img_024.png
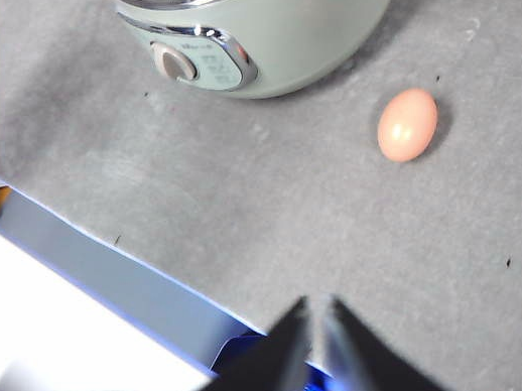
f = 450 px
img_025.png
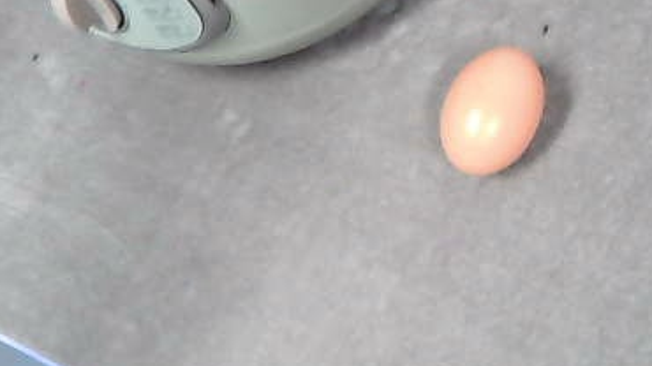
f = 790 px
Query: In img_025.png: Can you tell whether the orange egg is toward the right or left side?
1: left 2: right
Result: 2
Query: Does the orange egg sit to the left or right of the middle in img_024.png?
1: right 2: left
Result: 1
